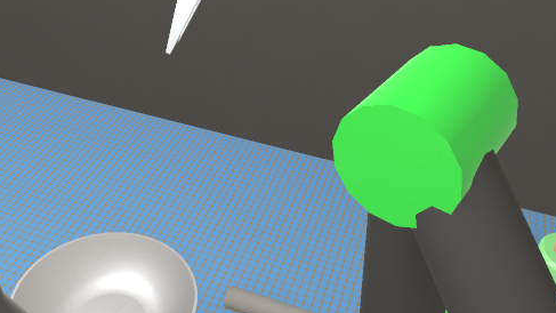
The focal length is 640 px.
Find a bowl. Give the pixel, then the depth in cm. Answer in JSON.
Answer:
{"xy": [107, 305], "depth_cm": 68.8}

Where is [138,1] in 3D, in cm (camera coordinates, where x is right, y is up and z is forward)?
(-19.7, 21.9, 90.4)

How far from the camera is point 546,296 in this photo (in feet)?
1.091

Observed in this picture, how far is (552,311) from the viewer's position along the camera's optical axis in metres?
0.331

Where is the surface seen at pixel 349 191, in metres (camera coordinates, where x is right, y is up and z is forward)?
(0.042, -0.020, 0.377)

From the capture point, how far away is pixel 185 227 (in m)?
0.790

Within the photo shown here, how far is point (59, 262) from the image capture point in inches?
27.33

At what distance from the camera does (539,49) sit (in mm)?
768

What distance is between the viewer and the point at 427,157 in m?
0.331

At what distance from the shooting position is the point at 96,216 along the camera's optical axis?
79.6cm

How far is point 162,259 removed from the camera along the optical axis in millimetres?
707
